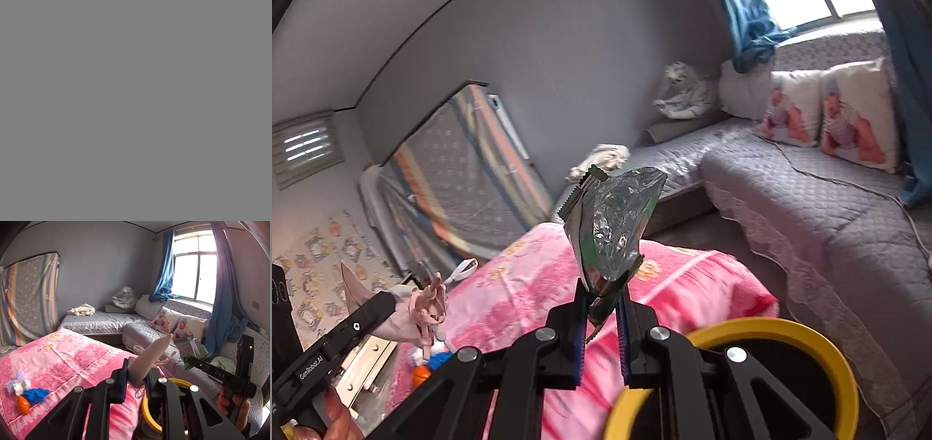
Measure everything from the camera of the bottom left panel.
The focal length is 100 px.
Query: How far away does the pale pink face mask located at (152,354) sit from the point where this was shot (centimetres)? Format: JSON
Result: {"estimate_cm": 9}
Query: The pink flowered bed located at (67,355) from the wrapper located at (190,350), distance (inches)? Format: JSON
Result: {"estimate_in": 20}
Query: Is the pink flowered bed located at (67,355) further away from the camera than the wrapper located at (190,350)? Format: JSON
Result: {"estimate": true}
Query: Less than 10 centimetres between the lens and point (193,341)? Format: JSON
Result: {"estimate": false}
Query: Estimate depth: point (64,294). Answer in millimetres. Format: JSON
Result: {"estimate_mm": 1677}
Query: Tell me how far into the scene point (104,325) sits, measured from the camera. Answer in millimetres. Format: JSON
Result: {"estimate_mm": 1409}
